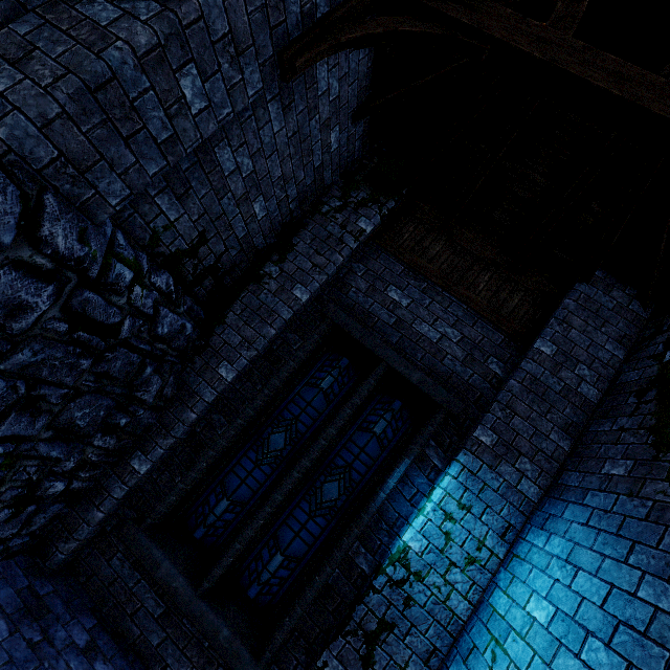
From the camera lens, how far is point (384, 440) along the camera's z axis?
476 cm

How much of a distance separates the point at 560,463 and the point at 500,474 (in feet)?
2.47

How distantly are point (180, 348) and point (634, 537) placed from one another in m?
4.87

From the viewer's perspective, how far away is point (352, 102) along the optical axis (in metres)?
4.61

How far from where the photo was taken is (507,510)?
388cm

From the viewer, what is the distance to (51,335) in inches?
101

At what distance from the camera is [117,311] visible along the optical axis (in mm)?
3055

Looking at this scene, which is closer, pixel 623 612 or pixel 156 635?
pixel 623 612

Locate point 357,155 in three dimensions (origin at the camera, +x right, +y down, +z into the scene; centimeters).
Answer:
(38, -302, 563)

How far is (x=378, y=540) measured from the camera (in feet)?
13.3

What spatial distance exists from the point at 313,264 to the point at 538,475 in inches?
157

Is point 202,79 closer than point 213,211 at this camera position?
Yes

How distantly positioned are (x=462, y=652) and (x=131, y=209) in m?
5.46

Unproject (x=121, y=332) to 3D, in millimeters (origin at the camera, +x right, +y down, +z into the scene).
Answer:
(-2067, -25, 3250)

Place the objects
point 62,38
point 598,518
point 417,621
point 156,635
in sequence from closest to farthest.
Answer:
point 62,38
point 598,518
point 417,621
point 156,635

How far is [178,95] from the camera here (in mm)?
2451

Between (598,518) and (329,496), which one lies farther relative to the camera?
(329,496)

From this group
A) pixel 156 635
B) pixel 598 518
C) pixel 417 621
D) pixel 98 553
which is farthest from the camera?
pixel 98 553

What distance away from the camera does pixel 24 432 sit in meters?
2.91

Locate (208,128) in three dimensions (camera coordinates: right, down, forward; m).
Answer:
(-1.06, -1.73, 2.81)

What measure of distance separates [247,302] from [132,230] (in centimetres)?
181

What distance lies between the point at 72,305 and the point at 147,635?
151 inches

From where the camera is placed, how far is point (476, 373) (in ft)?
15.3
